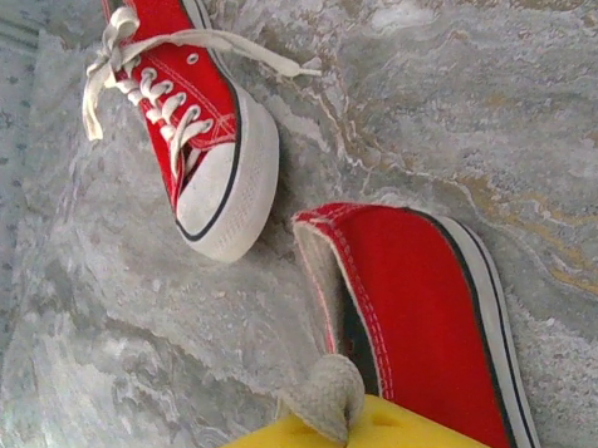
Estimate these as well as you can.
Given the spot at (207,285) and the spot at (58,320), return the one closer to the camera.

The spot at (207,285).

Given the spot at (234,427) and the spot at (33,148), return the one closer to the camera.

The spot at (234,427).

Given the spot at (309,90) and the spot at (123,359), return the one closer to the camera.

The spot at (309,90).

From where this photo was taken, how far away is the spot at (317,352)?

About 263 mm.

Q: distance between the spot at (207,285) and the spot at (317,352)?

About 111 mm.

